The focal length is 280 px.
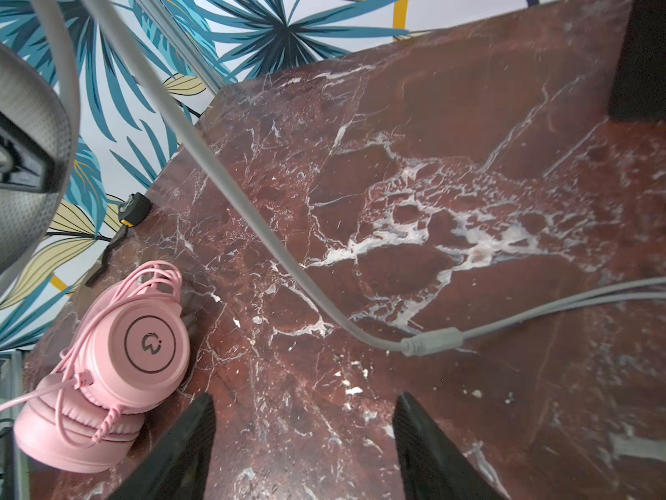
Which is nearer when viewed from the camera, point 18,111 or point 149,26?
point 18,111

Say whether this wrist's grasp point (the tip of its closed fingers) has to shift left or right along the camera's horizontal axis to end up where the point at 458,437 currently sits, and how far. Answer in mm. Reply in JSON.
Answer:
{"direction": "right", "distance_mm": 84}

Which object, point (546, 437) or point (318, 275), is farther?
point (318, 275)

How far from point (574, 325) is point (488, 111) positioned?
18.6cm

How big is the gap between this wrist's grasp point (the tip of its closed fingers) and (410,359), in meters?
0.129

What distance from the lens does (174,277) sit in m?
0.342

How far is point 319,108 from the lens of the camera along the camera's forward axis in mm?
412

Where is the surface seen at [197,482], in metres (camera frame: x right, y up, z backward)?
(-0.039, -0.063, -0.078)

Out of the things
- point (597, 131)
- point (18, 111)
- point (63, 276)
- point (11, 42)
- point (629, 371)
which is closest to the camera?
point (18, 111)

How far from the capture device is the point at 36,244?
0.114 meters

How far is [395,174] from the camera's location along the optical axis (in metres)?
0.287

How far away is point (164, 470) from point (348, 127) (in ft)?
1.178

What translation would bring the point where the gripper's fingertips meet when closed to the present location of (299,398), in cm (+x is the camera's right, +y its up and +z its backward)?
(-1.6, -6.2, -13.0)

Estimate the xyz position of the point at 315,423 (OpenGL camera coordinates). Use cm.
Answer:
(-1.4, -12.0, -21.0)

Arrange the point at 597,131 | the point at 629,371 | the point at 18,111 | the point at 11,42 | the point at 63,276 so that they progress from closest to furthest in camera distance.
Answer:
the point at 18,111
the point at 629,371
the point at 597,131
the point at 11,42
the point at 63,276

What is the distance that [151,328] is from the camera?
0.853 ft

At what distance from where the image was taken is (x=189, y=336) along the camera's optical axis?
1.019 ft

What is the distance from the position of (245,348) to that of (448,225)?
0.211 meters

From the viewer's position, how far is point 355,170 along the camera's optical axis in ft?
1.040

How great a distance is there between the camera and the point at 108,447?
22.6cm

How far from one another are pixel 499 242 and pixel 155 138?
2.431 feet

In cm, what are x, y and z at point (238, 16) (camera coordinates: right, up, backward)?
(-18.3, 42.1, -51.4)

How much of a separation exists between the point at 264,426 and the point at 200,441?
0.550 ft

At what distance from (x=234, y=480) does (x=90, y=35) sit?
76.7 centimetres

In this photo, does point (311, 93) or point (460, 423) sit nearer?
point (460, 423)

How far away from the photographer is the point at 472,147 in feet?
0.863

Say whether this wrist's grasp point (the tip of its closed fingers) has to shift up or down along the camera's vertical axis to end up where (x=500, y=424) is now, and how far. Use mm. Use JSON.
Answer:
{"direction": "down", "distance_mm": 42}
